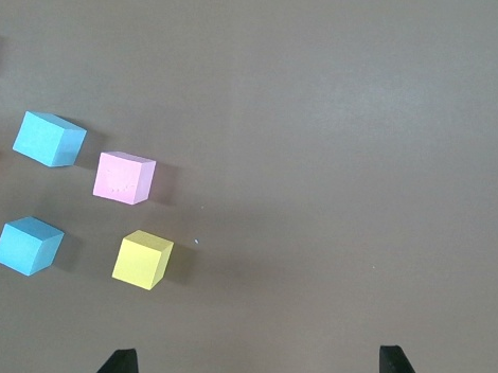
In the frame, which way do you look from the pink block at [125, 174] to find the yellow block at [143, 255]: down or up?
Down.
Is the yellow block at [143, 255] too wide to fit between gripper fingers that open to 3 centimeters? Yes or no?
Yes.
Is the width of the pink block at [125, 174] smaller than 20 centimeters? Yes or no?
Yes.
